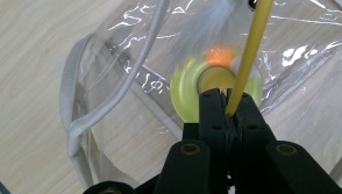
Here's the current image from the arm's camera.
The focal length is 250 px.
farther from viewpoint the spot at pixel 283,143 vs the spot at pixel 332,64	The spot at pixel 332,64
farther from viewpoint the spot at pixel 125,142 vs the spot at pixel 281,172	The spot at pixel 125,142
dist the white feathery tuft near 211,13 to the spot at pixel 125,142	18 cm
